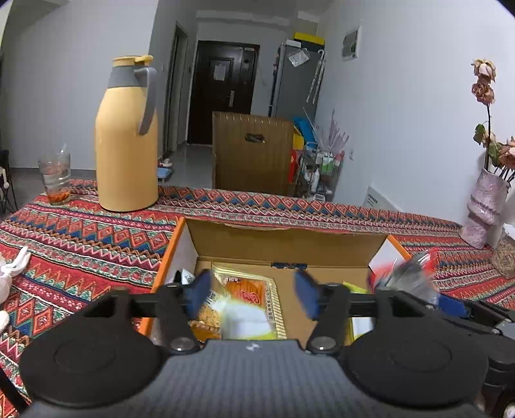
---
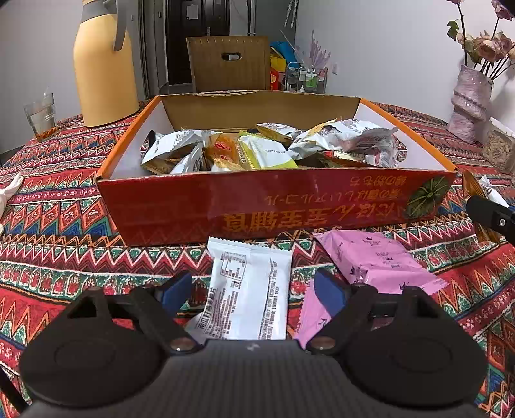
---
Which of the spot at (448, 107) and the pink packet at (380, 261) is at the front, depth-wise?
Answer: the pink packet at (380, 261)
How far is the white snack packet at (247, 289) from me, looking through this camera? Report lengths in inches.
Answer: roughly 6.0 inches
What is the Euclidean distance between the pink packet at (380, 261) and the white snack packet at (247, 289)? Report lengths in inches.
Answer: roughly 3.5 inches
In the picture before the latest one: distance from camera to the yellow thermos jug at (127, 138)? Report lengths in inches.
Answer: roughly 15.1 inches
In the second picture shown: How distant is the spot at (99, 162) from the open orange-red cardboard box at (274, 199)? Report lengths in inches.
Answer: roughly 11.1 inches
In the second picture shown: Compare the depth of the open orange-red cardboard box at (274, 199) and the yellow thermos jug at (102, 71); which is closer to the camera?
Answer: the open orange-red cardboard box
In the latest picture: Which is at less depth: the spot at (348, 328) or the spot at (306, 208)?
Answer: the spot at (348, 328)
